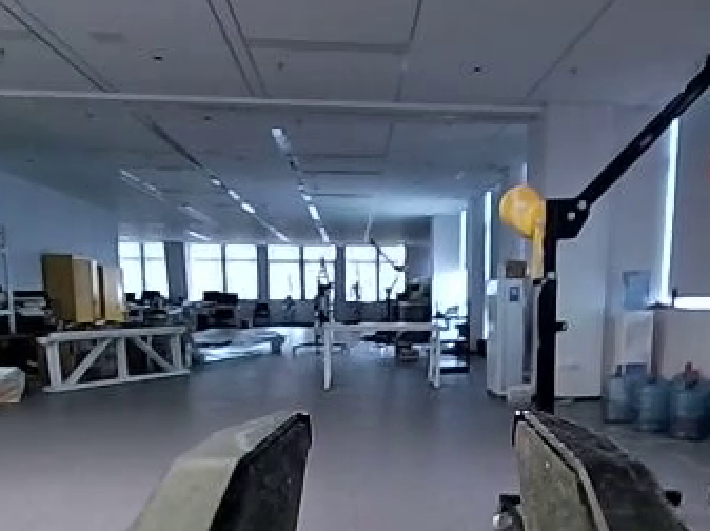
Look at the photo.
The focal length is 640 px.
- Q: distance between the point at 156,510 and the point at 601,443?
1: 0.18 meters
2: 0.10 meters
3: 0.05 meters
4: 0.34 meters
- 3: 0.05 meters
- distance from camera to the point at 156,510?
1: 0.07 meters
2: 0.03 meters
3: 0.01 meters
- 1: 0.07 meters
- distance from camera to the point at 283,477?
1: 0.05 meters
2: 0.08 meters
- 2: 0.08 meters
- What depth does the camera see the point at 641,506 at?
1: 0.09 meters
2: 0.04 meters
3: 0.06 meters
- 3: 0.06 meters
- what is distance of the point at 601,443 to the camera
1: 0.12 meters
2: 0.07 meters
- 2: 0.07 meters
